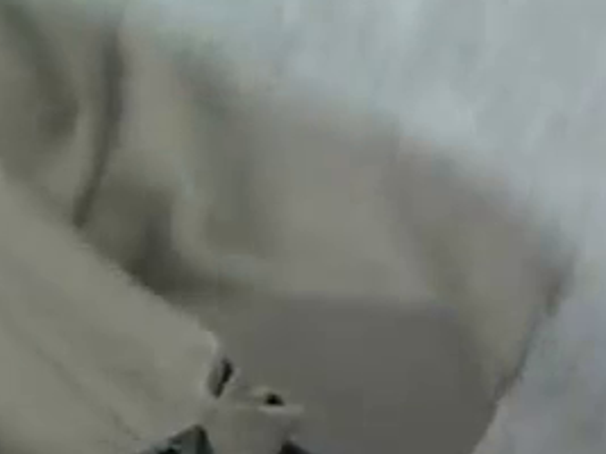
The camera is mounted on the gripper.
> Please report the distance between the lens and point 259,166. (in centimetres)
From the viewpoint of this photo, point 259,166 is 26.8 cm away.
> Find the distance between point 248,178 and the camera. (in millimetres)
In this image, the depth of point 248,178 is roughly 267 mm.
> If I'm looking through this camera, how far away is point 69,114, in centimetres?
Along the camera's viewing axis, point 69,114 is 26.4 cm out.
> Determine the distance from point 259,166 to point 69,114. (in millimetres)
The Euclidean distance from point 259,166 to point 69,114 measures 50 mm.
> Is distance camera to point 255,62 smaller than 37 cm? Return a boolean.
True
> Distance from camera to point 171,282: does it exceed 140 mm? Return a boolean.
True
